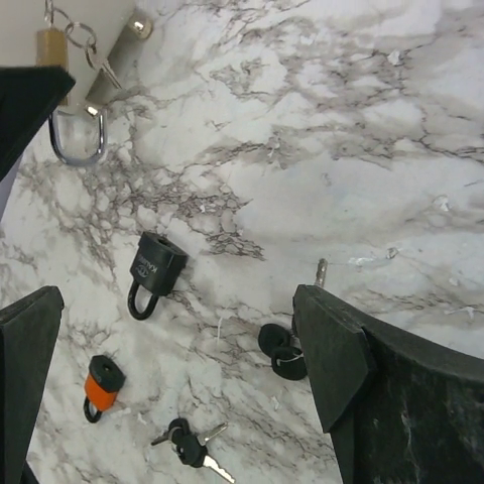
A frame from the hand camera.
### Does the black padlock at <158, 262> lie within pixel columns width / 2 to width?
no

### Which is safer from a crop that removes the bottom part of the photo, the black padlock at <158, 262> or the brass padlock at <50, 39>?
the brass padlock

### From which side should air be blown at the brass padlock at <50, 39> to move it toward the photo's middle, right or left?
left

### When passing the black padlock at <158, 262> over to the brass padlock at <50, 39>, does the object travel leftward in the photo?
yes

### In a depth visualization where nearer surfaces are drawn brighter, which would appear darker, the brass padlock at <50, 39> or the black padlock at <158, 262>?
the black padlock

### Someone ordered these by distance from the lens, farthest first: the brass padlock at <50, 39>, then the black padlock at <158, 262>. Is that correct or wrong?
wrong

